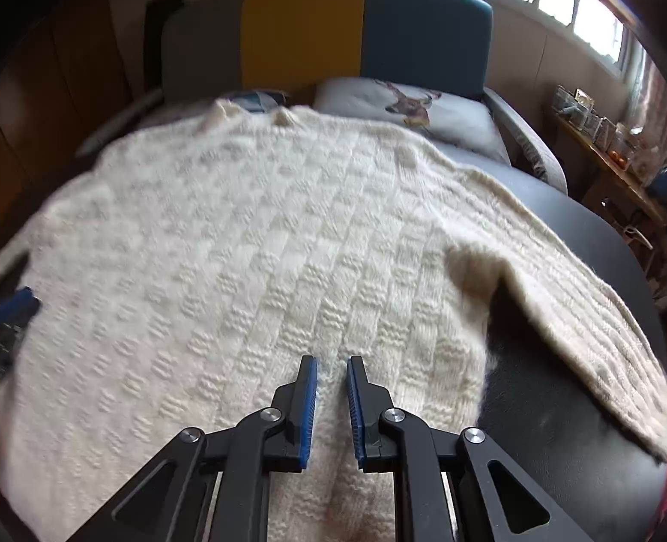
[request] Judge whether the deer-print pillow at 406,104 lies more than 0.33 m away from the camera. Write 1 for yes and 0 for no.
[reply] 1
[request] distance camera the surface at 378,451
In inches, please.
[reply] 2.4 in
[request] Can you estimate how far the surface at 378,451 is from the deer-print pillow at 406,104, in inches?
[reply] 25.5 in
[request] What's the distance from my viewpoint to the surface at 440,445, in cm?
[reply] 6.0 cm
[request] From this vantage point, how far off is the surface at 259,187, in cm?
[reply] 18.5 cm
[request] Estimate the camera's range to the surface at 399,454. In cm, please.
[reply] 5.9 cm
